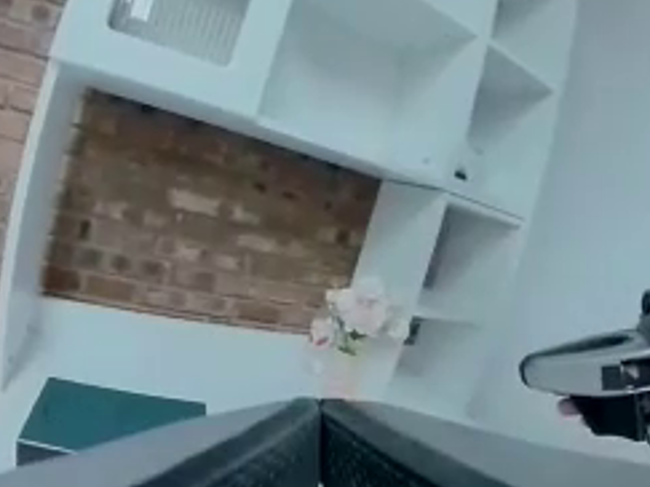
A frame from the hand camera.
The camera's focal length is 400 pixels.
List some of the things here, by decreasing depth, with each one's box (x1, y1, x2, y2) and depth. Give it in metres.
white vase: [318, 343, 388, 401], 0.807 m
white flower bouquet: [310, 278, 409, 356], 0.724 m

